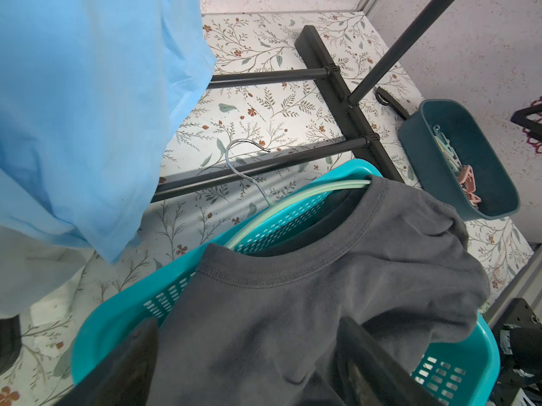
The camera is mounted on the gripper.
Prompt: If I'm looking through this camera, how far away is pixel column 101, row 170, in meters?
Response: 0.167 m

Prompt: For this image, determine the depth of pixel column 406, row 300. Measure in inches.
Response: 9.9 in

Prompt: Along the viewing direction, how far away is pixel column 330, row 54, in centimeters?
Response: 51.9 cm

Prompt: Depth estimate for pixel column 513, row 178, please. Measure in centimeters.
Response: 59.2 cm

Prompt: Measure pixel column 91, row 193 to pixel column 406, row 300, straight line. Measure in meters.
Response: 0.308 m

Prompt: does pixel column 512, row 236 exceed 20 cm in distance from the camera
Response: Yes

